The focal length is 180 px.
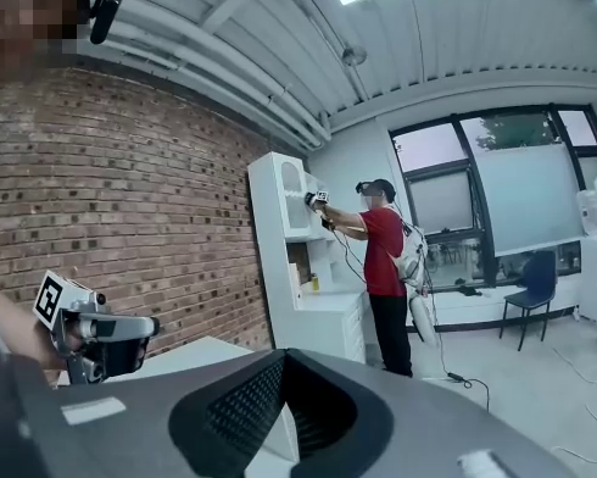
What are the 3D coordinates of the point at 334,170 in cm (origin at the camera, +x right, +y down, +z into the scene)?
(47.4, -91.3, 238.1)

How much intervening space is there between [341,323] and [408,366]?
2.216ft

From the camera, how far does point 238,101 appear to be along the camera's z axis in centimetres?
139.0

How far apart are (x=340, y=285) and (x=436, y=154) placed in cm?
209.9

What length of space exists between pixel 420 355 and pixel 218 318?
1836mm

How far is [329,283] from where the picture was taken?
5.860ft

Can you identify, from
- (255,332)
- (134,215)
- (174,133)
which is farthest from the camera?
(255,332)

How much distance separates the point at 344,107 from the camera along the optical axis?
7.161 feet

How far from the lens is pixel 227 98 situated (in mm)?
1357

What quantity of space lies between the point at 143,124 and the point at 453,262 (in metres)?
3.328

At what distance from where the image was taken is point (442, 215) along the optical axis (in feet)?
6.615

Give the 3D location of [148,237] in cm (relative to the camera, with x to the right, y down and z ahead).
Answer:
(-77.3, -2.8, 79.0)

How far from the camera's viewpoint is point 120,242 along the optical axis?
666mm

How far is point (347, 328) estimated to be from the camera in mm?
1051

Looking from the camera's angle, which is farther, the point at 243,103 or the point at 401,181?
the point at 401,181

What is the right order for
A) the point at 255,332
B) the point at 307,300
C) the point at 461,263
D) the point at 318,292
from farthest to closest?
the point at 461,263 > the point at 318,292 > the point at 307,300 > the point at 255,332

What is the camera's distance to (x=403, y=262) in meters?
1.059

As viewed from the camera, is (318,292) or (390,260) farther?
(318,292)

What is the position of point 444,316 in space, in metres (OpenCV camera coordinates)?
(1.681, 0.835, 1.687)

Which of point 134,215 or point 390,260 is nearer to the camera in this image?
point 134,215

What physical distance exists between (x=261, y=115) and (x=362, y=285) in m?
1.883

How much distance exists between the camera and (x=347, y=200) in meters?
2.295

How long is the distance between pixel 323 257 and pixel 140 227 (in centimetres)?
152.6
